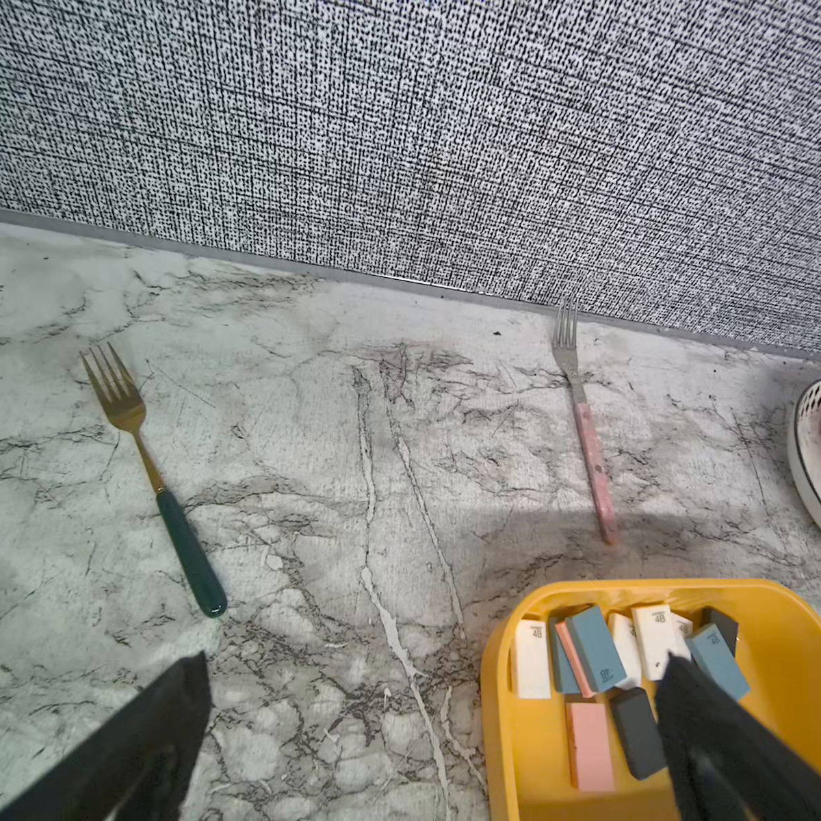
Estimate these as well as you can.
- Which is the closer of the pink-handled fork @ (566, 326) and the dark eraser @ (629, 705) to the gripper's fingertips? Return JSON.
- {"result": "dark eraser"}
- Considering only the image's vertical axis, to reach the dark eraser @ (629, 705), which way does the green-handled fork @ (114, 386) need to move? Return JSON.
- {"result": "down"}
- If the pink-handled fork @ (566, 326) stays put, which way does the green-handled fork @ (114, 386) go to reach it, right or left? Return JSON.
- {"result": "right"}
